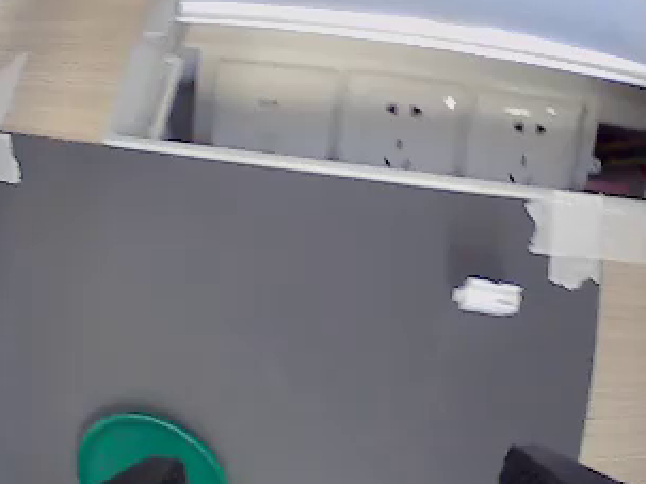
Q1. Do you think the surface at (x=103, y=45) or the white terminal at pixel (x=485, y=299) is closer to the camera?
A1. The white terminal at pixel (x=485, y=299).

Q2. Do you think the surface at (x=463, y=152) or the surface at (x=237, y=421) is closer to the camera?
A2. The surface at (x=237, y=421).

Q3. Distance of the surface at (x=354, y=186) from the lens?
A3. 12.0 inches.

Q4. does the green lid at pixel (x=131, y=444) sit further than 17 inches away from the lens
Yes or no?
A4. No.

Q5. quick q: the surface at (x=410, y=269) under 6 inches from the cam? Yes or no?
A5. No.

